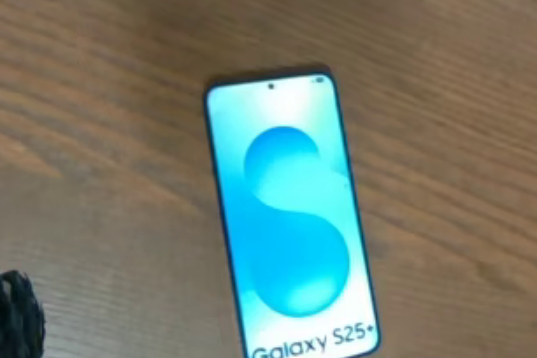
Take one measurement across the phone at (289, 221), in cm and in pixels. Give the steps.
Physical span ≈ 7.3 cm
Endpoints: (225, 232), (357, 211)
Span in pixels = √((357 - 225)² + (232 - 211)²) = 134 px
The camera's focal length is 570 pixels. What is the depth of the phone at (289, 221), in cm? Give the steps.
Distance from the camera = focal length · physical span / span in pixels = 570 · 7.3 / 134 = 31.1 cm
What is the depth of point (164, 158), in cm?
30.2
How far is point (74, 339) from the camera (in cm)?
27.8
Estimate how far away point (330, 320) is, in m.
0.30
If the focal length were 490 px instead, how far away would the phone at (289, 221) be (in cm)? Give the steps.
Distance from the camera = focal length · physical span / span in pixels = 490 · 7.3 / 134 = 26.7 cm
